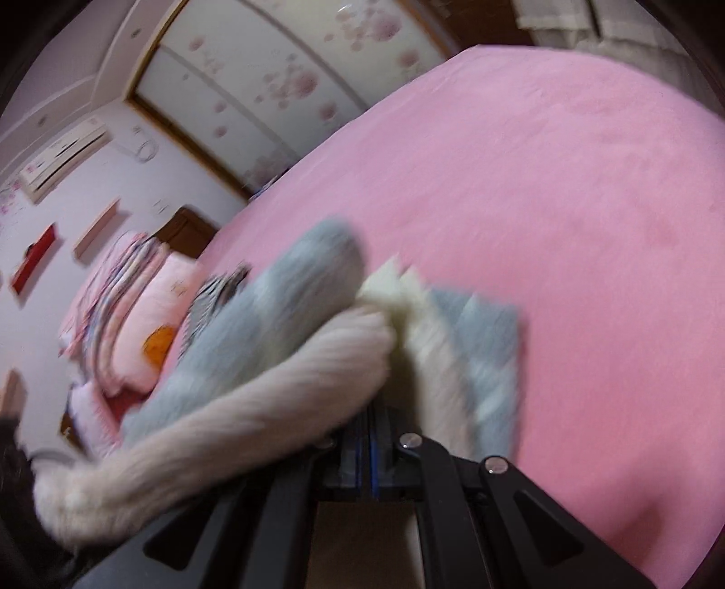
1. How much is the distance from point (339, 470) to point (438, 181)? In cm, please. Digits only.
27.2
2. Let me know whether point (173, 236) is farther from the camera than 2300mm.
no
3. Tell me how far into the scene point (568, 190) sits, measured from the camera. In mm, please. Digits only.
140
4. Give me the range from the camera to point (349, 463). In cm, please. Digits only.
7.2
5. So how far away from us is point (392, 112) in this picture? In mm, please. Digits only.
648
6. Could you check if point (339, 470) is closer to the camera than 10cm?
yes
